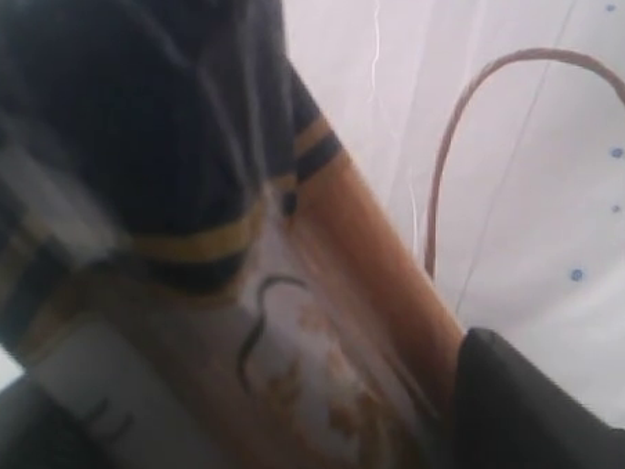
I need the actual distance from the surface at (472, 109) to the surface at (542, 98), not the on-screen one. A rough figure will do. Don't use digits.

fifty-eight millimetres

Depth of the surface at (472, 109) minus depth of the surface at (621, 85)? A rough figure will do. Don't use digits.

seventy-four millimetres

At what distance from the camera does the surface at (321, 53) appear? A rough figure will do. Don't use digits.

six hundred thirty-four millimetres

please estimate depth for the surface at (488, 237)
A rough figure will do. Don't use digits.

five hundred eighty-two millimetres

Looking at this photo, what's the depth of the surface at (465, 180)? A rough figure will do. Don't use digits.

five hundred eighty-one millimetres

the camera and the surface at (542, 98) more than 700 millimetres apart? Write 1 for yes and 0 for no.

0

